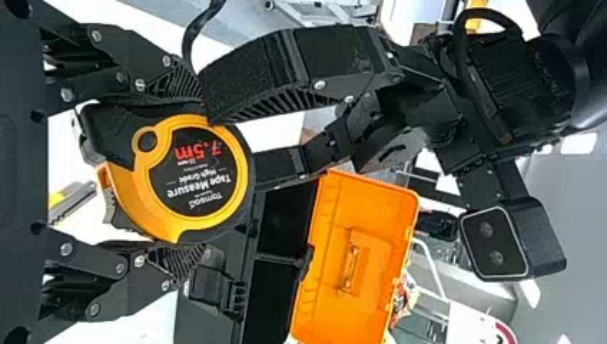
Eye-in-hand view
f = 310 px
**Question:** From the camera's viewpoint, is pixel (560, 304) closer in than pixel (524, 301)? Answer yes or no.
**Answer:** Yes.

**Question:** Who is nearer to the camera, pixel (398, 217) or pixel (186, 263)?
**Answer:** Pixel (186, 263).

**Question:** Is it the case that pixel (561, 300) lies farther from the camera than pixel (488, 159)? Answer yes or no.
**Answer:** Yes.

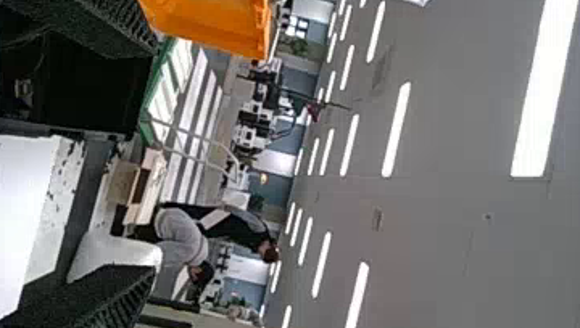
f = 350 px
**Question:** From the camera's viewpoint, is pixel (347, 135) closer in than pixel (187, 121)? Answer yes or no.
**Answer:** No.

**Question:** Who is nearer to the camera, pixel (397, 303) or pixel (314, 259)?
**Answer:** Pixel (397, 303).

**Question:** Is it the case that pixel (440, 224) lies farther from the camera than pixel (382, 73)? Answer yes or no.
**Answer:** No.

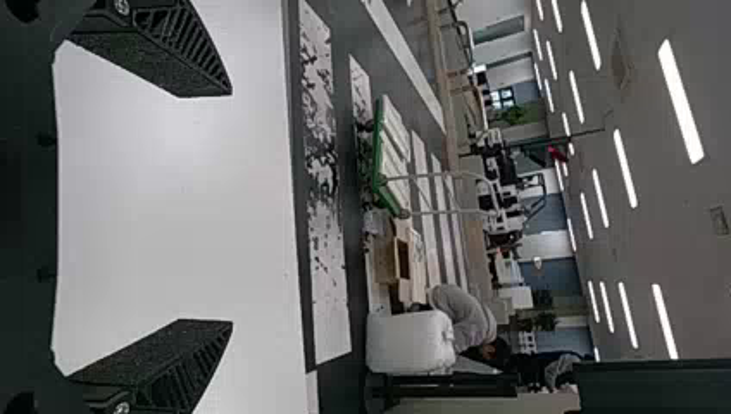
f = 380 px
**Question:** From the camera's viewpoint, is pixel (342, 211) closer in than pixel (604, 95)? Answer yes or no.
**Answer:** Yes.

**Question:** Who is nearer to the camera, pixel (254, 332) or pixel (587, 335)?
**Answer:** Pixel (254, 332).

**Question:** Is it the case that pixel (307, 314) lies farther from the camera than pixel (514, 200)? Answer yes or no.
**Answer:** No.

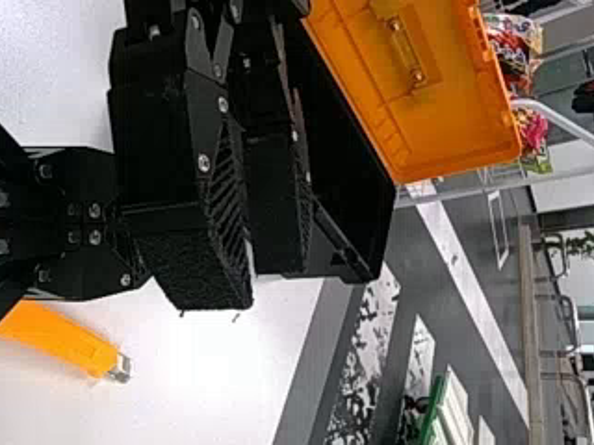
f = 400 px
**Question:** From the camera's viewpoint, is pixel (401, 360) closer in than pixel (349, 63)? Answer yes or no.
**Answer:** No.

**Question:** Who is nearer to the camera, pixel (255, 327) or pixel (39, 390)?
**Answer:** Pixel (39, 390).

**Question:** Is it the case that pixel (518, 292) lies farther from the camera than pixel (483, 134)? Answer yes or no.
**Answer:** Yes.

